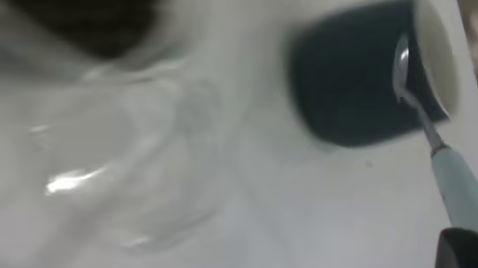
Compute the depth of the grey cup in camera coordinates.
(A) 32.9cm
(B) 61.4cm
(A)
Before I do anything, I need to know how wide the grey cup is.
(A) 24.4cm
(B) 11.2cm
(B)
